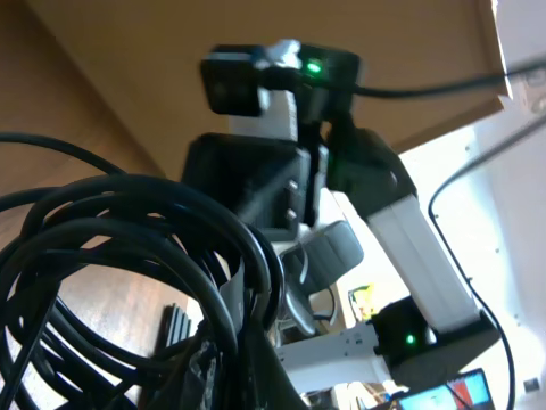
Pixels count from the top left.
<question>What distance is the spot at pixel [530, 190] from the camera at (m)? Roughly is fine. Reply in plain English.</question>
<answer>The scene depth at the spot at pixel [530, 190] is 2.99 metres.</answer>
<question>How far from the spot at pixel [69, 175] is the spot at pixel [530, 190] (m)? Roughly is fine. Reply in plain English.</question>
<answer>Measured in 3D, the distance from the spot at pixel [530, 190] to the spot at pixel [69, 175] is 3.32 metres.</answer>
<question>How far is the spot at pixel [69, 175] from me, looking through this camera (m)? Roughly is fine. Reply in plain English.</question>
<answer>The picture puts the spot at pixel [69, 175] at a depth of 0.61 metres.</answer>
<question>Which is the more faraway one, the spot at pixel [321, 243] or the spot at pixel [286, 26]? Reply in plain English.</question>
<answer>Out of the spot at pixel [321, 243] and the spot at pixel [286, 26], the one further from the camera is the spot at pixel [321, 243].</answer>
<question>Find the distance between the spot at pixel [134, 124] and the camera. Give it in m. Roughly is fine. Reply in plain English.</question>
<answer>The range from the camera to the spot at pixel [134, 124] is 0.86 metres.</answer>
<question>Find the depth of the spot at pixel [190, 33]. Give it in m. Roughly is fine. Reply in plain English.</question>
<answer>The z-distance from the camera to the spot at pixel [190, 33] is 0.75 metres.</answer>
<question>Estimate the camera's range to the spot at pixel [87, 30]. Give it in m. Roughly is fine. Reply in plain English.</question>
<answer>Judging by eye, the spot at pixel [87, 30] is 0.74 metres from the camera.</answer>
